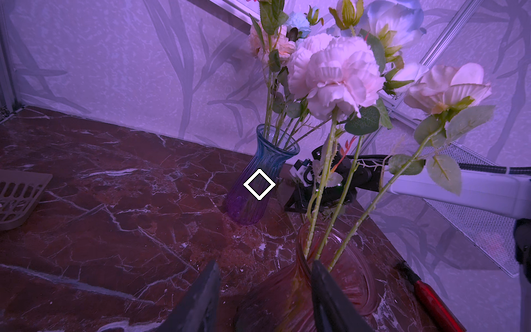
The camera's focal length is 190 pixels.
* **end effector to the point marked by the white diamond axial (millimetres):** 290
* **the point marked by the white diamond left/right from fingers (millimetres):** left by 7
